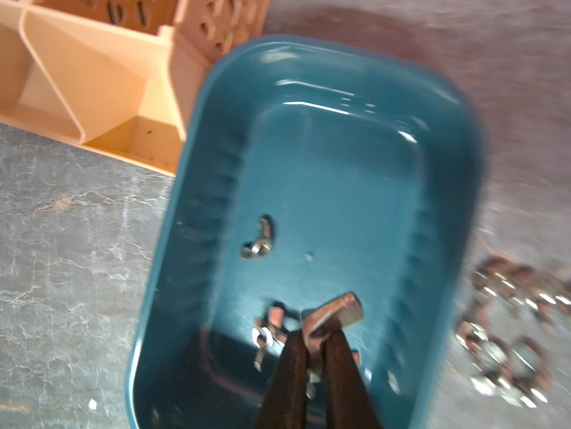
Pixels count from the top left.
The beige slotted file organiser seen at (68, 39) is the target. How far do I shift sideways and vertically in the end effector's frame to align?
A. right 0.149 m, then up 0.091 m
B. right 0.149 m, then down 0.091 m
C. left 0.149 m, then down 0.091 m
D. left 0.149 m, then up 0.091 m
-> D. left 0.149 m, then up 0.091 m
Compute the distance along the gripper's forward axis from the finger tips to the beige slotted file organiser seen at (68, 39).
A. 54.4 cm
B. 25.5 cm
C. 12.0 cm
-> C. 12.0 cm
